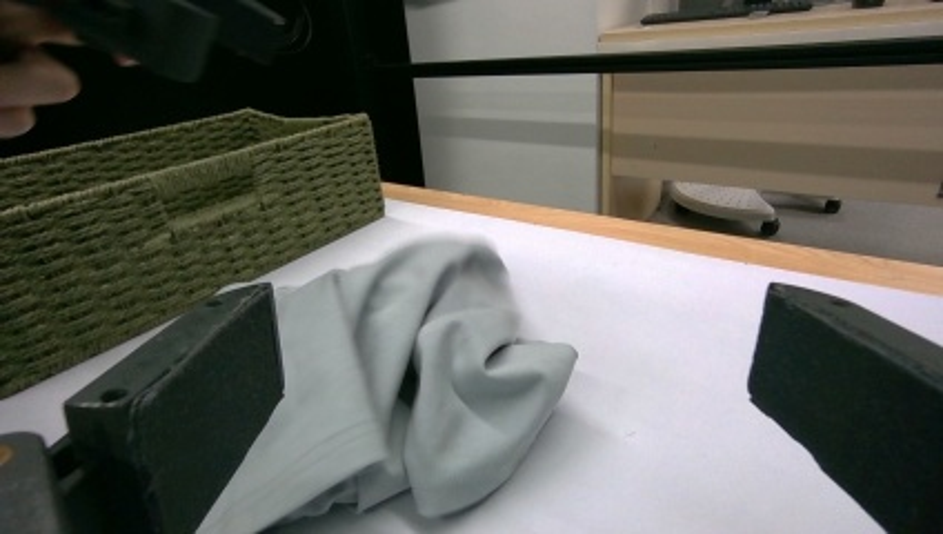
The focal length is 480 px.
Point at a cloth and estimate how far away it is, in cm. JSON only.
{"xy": [414, 408], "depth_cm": 22.2}
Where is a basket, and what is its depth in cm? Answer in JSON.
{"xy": [152, 216], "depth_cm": 38.1}
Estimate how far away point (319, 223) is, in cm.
50.1
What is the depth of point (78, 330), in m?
0.358
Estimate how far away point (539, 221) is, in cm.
56.1
